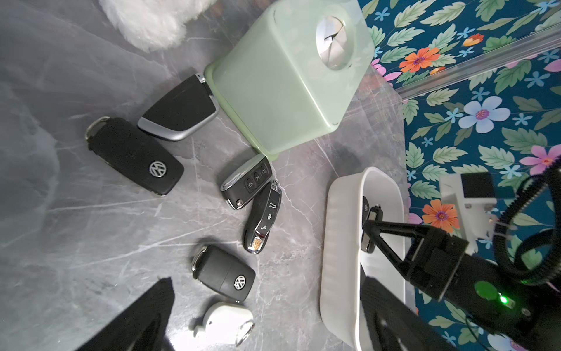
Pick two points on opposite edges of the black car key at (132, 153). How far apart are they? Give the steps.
True size ≈ 3.3 cm
Edge pixels: (120, 172), (146, 135)
Apparent size = √((146 - 120)² + (172 - 135)²) = 45 px
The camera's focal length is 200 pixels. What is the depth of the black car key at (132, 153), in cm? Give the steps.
Distance = focal length · true size / apparent size = 200 · 3.3 / 45 = 14.7 cm
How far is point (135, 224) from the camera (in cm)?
16.0
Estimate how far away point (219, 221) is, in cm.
20.6
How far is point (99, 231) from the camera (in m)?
0.146
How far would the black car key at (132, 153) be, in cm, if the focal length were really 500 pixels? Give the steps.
Distance = focal length · true size / apparent size = 500 · 3.3 / 45 = 36.7 cm
